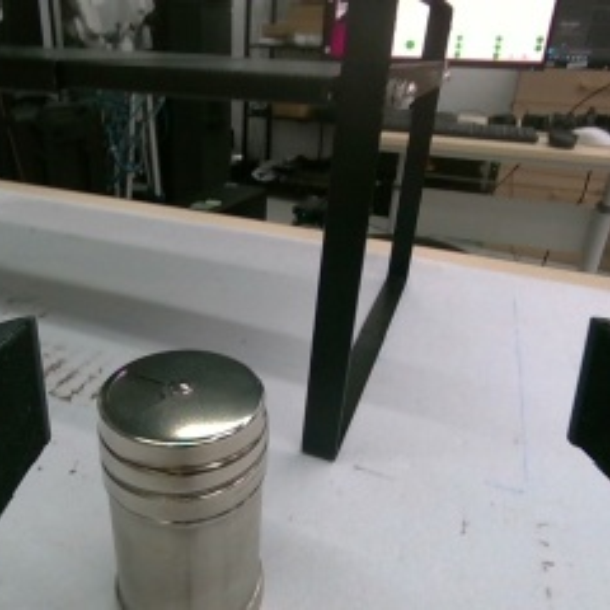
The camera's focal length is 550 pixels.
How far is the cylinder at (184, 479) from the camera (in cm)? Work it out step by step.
True size ≈ 3.8 cm
Edge pixels: (102, 479), (263, 479)
Size in the image = 263 - 102 = 161 px
Depth = focal length * true size / size in the image = 550 * 3.8 / 161 = 13.0 cm
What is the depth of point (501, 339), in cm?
33.2
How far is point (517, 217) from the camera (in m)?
1.65
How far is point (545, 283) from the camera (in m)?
0.42
